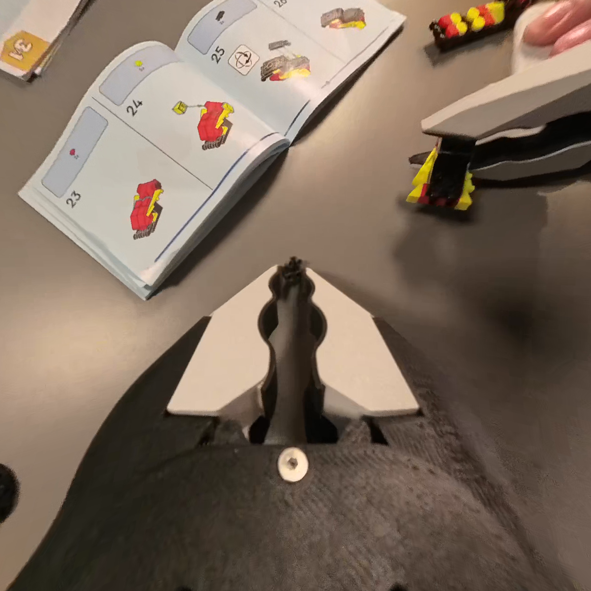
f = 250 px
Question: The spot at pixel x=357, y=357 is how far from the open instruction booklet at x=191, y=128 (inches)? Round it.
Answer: About 6 inches

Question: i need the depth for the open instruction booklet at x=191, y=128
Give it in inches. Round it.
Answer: About 6 inches

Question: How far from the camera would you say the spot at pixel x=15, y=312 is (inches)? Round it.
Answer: About 6 inches

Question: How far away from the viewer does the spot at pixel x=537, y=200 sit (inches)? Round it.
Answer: About 7 inches

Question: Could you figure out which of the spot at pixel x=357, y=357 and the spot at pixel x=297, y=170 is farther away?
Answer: The spot at pixel x=297, y=170

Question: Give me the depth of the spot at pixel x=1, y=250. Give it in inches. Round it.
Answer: About 6 inches

